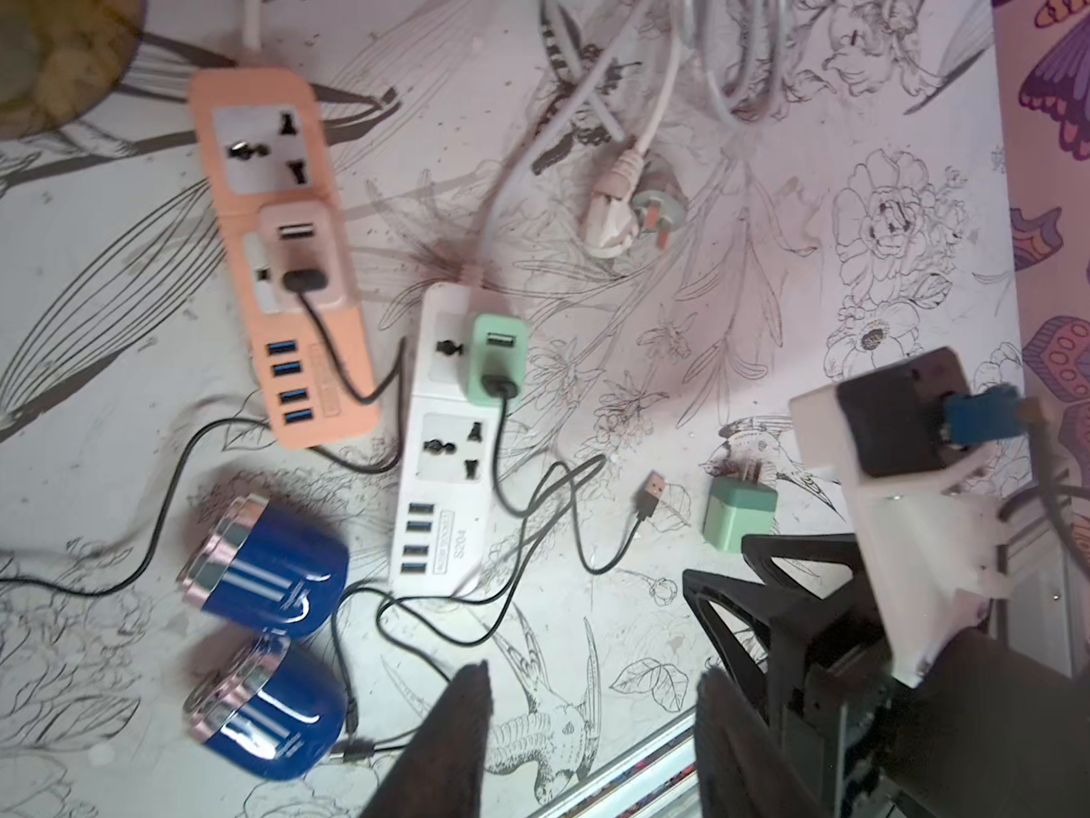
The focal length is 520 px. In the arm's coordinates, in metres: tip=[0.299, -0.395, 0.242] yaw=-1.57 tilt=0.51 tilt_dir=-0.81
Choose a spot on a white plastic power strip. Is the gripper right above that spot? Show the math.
White plastic power strip: at (443, 512)
Spot straight below the gripper: (457, 456)
Gap right in the image ~ -0.008 m
Gap up in the image ~ -0.029 m
Image right, in the arm's axes = (cos(yaw), sin(yaw)) = (cos(-1.57), sin(-1.57)) = (0.001, -1.000)
Image up, in the arm's axes = (-sin(yaw), cos(yaw)) = (1.000, 0.001)
Move = gap right * image right + gap up * image up = -0.008 * (0.001, -1.000) + (-0.029) * (1.000, 0.001) = (-0.029, 0.008) m
New position = tip + move = (0.299, -0.395) + (-0.029, 0.008) = (0.270, -0.387) m
Length of the move = sqrt((-0.029)**2 + 0.008**2) = 0.030 m
Lined up (within 0.02 m)? 0.030 >= 0.02, so no
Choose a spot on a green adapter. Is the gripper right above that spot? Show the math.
Green adapter: at (740, 502)
Spot straight below the gripper: (457, 456)
Gap right in the image ~ 0.188 m
Gap up in the image ~ -0.048 m
Image right, in the arm's axes = (cos(yaw), sin(yaw)) = (cos(-1.57), sin(-1.57)) = (0.001, -1.000)
Image up, in the arm's axes = (-sin(yaw), cos(yaw)) = (1.000, 0.001)
Move = gap right * image right + gap up * image up = 0.188 * (0.001, -1.000) + (-0.048) * (1.000, 0.001) = (-0.048, -0.188) m
New position = tip + move = (0.299, -0.395) + (-0.048, -0.188) = (0.251, -0.583) m
Length of the move = sqrt((-0.048)**2 + (-0.188)**2) = 0.194 m
Lined up (within 0.02 m)? 0.194 >= 0.02, so no
